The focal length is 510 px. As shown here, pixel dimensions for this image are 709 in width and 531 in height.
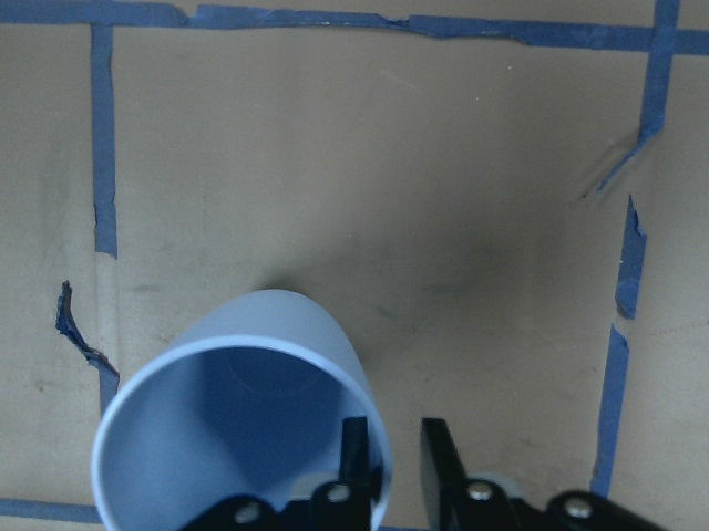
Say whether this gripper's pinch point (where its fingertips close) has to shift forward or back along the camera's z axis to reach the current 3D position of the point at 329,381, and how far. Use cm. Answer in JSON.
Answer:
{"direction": "forward", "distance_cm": 6.8}

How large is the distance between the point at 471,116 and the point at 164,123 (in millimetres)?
133

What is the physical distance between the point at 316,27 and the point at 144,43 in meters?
0.074

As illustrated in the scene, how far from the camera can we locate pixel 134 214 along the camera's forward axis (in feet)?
0.755

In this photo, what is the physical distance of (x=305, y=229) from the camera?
0.229 meters

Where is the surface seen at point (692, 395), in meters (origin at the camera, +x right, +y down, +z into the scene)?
(0.154, 0.062, 0.236)

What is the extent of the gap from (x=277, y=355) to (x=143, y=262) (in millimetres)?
75

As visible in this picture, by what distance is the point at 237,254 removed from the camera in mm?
232

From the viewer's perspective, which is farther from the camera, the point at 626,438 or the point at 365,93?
the point at 626,438

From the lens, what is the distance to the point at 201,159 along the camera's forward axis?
0.738ft

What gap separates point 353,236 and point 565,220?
93mm

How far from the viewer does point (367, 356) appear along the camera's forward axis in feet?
0.781

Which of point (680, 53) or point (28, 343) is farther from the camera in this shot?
point (28, 343)

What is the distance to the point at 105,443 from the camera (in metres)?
0.148

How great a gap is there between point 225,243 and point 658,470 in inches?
9.08

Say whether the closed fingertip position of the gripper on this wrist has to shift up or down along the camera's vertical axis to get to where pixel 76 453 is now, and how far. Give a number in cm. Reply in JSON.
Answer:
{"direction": "down", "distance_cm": 3.4}

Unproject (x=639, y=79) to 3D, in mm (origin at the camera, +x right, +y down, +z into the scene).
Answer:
(117, -77, 213)

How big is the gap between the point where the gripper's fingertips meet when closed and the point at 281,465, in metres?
0.060

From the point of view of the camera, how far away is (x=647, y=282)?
22.8cm

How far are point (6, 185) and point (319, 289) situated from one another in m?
0.149

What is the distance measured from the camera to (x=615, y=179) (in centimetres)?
22.1

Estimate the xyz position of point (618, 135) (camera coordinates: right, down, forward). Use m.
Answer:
(0.110, -0.054, 0.218)

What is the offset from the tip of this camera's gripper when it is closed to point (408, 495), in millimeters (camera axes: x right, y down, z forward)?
(12, 54, 90)

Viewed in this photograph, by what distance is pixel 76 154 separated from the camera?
0.226 metres
